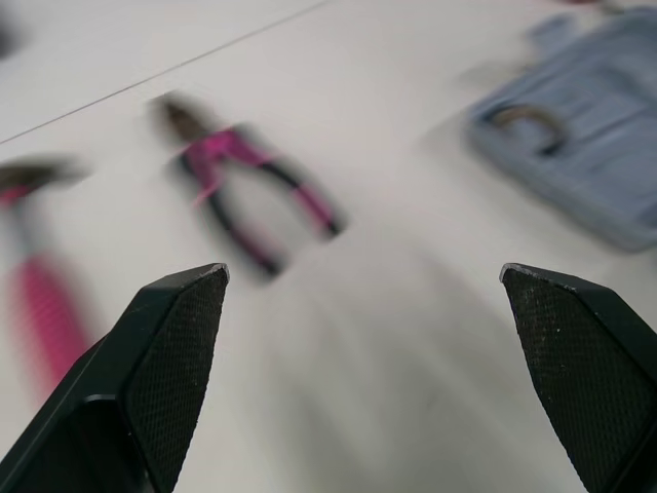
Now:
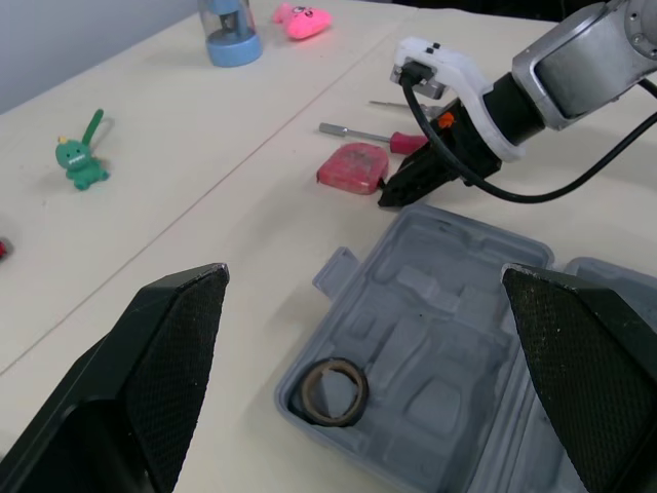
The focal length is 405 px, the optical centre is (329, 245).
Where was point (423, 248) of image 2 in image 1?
[641, 49]
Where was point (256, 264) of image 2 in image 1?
[446, 30]
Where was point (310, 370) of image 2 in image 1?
[501, 109]
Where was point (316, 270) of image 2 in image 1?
[511, 47]
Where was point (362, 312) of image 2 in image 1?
[562, 83]
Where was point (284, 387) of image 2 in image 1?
[476, 110]
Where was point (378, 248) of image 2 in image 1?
[593, 31]
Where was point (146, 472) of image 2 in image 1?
on the gripper
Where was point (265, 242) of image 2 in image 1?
[457, 16]
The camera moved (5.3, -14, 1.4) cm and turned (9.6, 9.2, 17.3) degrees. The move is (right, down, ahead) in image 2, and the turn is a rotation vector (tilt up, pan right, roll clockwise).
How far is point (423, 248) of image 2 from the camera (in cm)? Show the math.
In image 1: (641, 49)
Lens distortion: small
Without the rotation = (641, 49) rotated by (-9.6, -9.2, -17.3) degrees = (482, 79)
Parallax in y = 79 - 248 = -169 px
Pixels from centre = 79 - 245 = -166 px
Depth = (focal length × move down - pixels from centre × move ahead) / parallax = (405 × (-14) - (-166) × 1.4) / (-169) = (-5670 - (-232.4)) / (-169) = -5437.6 / (-169) = 32.2 cm
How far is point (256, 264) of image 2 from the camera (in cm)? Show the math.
In image 1: (446, 30)
Lens distortion: small
Without the rotation = (446, 30) rotated by (-9.6, -9.2, -17.3) degrees = (321, 100)
Parallax in y = 100 - 264 = -164 px
Pixels from centre = 100 - 245 = -145 px
Depth = (focal length × move down - pixels from centre × move ahead) / parallax = (405 × (-14) - (-145) × 1.4) / (-164) = (-5670 - (-203)) / (-164) = -5467 / (-164) = 33.3 cm
